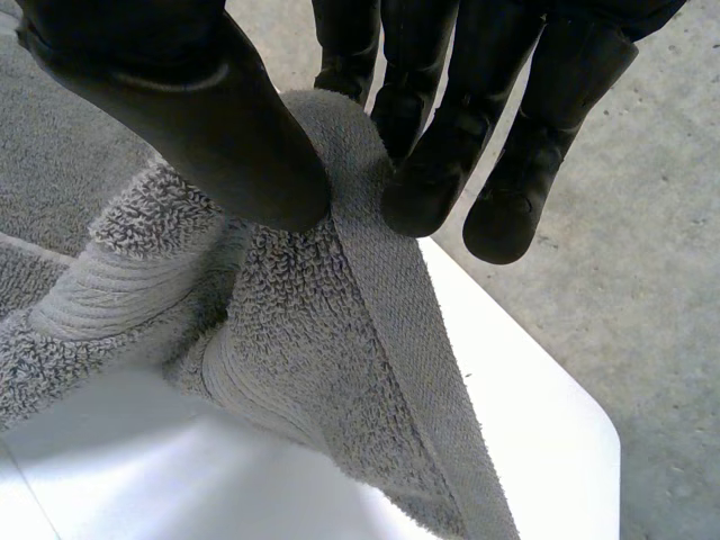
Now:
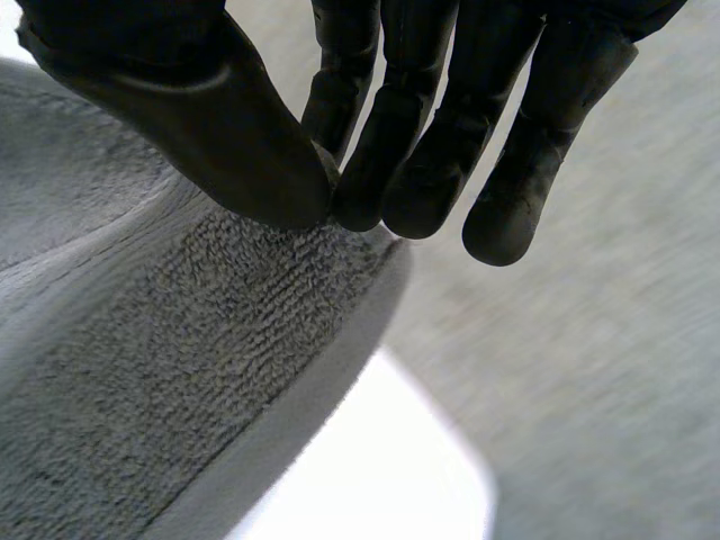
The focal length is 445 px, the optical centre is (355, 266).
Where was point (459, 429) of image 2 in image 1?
[566, 369]
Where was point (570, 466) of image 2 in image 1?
[714, 405]
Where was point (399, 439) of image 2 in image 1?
[500, 367]
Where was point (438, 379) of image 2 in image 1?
[537, 312]
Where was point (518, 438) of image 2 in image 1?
[641, 374]
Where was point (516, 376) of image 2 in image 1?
[635, 298]
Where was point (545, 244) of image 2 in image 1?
[662, 132]
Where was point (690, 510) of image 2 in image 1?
out of view
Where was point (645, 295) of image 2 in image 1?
out of view
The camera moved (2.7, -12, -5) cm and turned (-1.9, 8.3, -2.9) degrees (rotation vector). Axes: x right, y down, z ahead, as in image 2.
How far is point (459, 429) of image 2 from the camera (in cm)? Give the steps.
In image 1: (566, 369)
Lens distortion: small
Corrected for the turn = (566, 369) rotated by (1.9, -8.3, 2.9) degrees = (486, 357)
Disparity in y = 357 - 429 = -72 px
Pixels from centre = 357 - 266 = 91 px
Depth = (focal length × move down - pixels from centre × move ahead) / disparity = (445 × (-12) - 91 × (-5)) / (-72) = (-5340 - (-455)) / (-72) = -4885 / (-72) = 67.8 cm
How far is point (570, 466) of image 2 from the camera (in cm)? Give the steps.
In image 1: (714, 405)
Lens distortion: small
Corrected for the turn = (714, 405) rotated by (1.9, -8.3, 2.9) degrees = (609, 391)
Disparity in y = 391 - 466 = -75 px
Pixels from centre = 391 - 266 = 125 px
Depth = (focal length × move down - pixels from centre × move ahead) / disparity = (445 × (-12) - 125 × (-5)) / (-75) = (-5340 - (-625)) / (-75) = -4715 / (-75) = 62.9 cm
